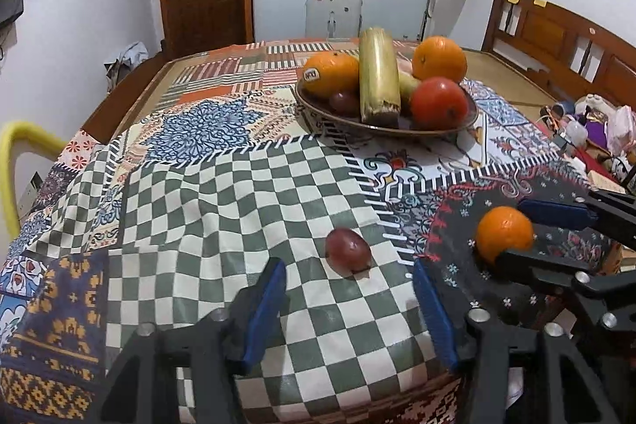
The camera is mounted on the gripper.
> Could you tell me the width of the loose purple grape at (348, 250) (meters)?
0.024 m
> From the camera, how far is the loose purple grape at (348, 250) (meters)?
0.137 m
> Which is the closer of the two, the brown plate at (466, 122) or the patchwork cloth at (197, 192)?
The patchwork cloth
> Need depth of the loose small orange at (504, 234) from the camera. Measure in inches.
5.1 in
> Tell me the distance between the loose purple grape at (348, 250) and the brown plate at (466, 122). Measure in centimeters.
17.1 cm
